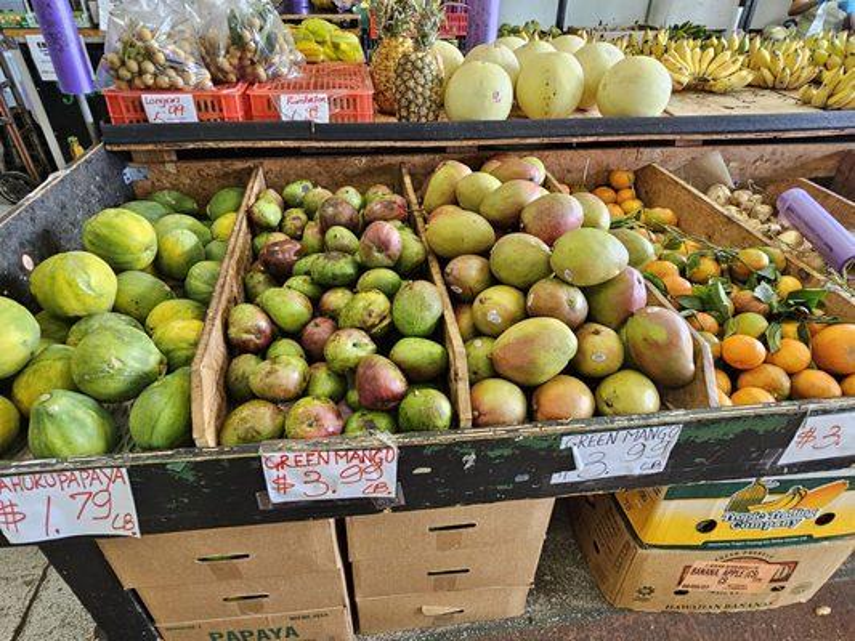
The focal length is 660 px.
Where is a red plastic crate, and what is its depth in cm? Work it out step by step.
Position in the image: (202, 100)
Opposite edges: (108, 106), (243, 103)
Apparent size = sqrt((243 - 108)^2 + (106 - 103)^2) = 135 px
True size: about 32.1 cm
Depth = focal length * true size / apparent size = 660 * 32.1 / 135 = 156.9 cm
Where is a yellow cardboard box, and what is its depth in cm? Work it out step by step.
Position in the image: (743, 510)
Opposite edges: (628, 516), (852, 503)
Apparent size = sqrt((852 - 628)^2 + (516 - 503)^2) = 224 px
True size: about 43.3 cm
Depth = focal length * true size / apparent size = 660 * 43.3 / 224 = 127.6 cm
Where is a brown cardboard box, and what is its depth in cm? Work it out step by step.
Position in the image: (223, 555)
Opposite edges: (111, 561), (336, 545)
Apparent size = sqrt((336 - 111)^2 + (561 - 545)^2) = 226 px
True size: about 37.5 cm
Depth = focal length * true size / apparent size = 660 * 37.5 / 226 = 109.5 cm
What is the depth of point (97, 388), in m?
1.050
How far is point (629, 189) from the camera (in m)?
1.743
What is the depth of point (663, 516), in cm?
125.2
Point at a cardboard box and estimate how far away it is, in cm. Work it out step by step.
Position in the image: (696, 566)
Opposite edges: (584, 553), (822, 582)
Apparent size = sqrt((822 - 584)^2 + (582 - 553)^2) = 240 px
True size: about 50.8 cm
Depth = focal length * true size / apparent size = 660 * 50.8 / 240 = 139.7 cm
